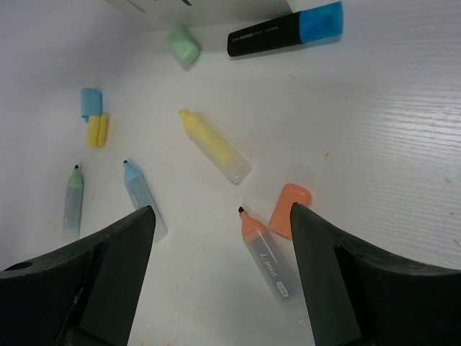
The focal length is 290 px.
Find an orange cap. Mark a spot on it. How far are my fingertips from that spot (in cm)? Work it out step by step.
Where the fingertips would meet: pixel (221, 212), depth ≈ 14.9 cm
Orange cap: pixel (293, 194), depth ≈ 22.5 cm
Ahead = object depth - fingertip depth = 22.5 - 14.9 = 7.6 cm
Right of the fingertips ≈ 5.4 cm
Down from the fingertips ≈ -0.4 cm
Straight-line distance = √(ahead² + right² + down²) = √(7.6² + 5.4² + (-0.4)²) = 9.3 cm
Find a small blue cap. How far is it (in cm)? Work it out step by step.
Location: (320, 21)
Edges: (300, 27), (342, 17)
Size in pixels = √((342 - 300)² + (27 - 17)²) = 43 px
True size ≈ 3.2 cm
Distance = focal length · true size / size in pixels = 290 · 3.2 / 43 = 21.6 cm
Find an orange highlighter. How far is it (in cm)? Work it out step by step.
Location: (284, 284)
Edges: (241, 207), (304, 320)
Size in pixels = √((304 - 241)² + (320 - 207)²) = 129 px
True size ≈ 10.5 cm
Distance = focal length · true size / size in pixels = 290 · 10.5 / 129 = 23.6 cm
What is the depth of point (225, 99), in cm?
28.2
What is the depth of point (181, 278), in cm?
28.7
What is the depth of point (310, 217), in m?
0.122
